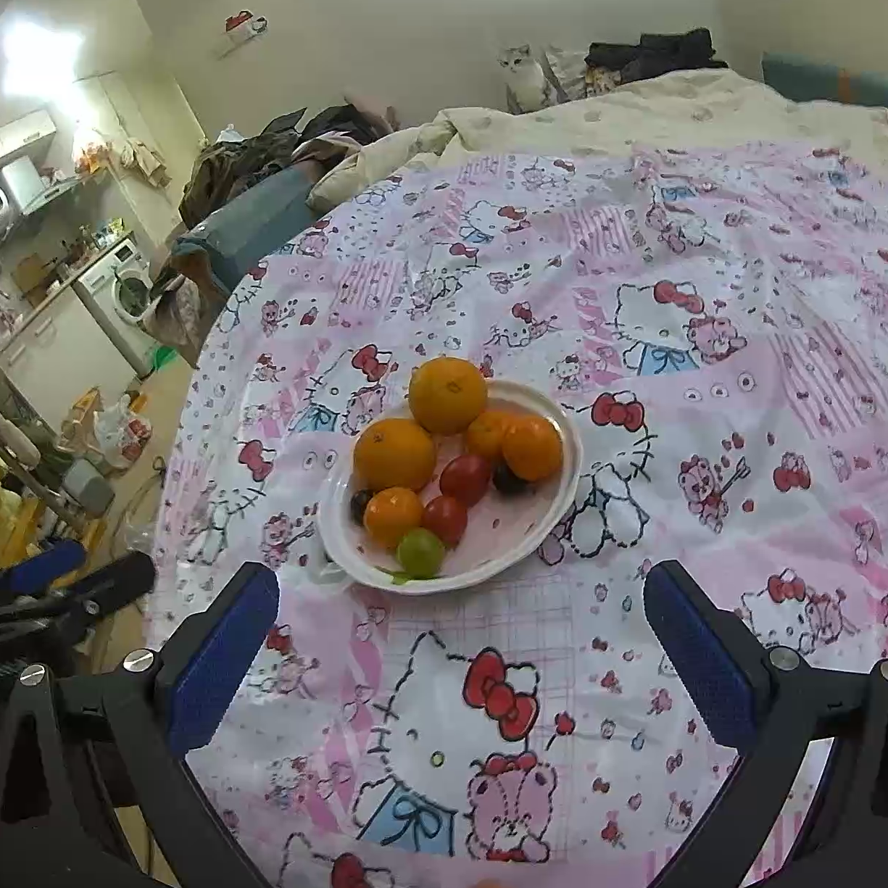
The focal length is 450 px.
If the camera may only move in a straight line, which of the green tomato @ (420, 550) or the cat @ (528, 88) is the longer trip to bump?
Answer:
The cat
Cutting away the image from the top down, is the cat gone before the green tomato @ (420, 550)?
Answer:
Yes
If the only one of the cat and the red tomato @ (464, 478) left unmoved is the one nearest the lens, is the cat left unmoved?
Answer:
No
